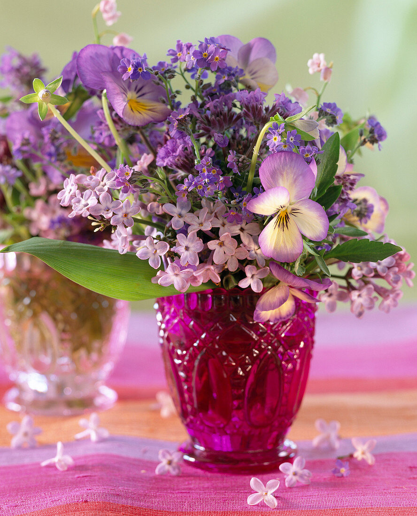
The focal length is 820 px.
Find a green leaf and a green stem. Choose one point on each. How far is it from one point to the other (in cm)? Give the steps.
Green leaf: at (362, 251), depth ≈ 39.6 cm
Green stem: at (114, 130), depth ≈ 42.4 cm
Difference in the image plane ≈ 13.7 cm
Depth difference = 42.4 - 39.6 = 2.8 cm
Straight-line distance = √(difference in the image plane² + depth difference²) = √(13.7² + 2.8²) = 14.0 cm
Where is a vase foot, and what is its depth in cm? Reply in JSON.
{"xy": [238, 459], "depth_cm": 43.7}
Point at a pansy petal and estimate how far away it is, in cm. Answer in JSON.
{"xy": [287, 174], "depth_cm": 37.1}
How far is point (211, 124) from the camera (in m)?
0.394
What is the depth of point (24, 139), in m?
0.496
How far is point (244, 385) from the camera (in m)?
0.425
